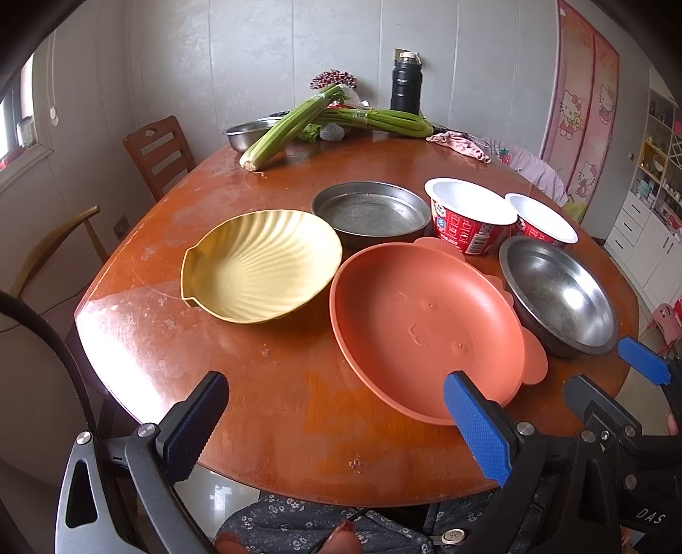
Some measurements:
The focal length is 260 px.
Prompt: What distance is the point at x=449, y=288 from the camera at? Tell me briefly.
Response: It's roughly 20.7 centimetres from the lens.

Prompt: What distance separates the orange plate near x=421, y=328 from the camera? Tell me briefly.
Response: 18.6 centimetres or so.

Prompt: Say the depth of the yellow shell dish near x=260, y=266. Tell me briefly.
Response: Depth: 23.5 centimetres.

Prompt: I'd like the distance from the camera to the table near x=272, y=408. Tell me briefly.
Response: Close to 15.0 centimetres.

